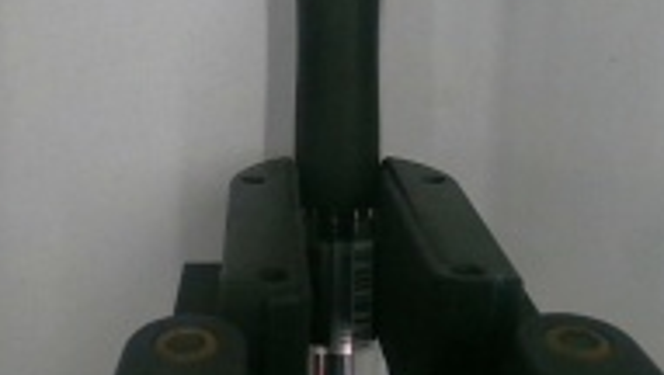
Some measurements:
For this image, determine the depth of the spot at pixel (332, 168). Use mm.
89 millimetres
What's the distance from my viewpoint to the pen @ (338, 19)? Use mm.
86 millimetres
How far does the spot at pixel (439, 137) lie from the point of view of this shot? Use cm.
11.5 centimetres
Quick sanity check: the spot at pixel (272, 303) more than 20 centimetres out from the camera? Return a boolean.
false
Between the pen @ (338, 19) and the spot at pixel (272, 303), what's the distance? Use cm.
3.6 centimetres
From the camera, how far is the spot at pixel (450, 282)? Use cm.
7.1 centimetres
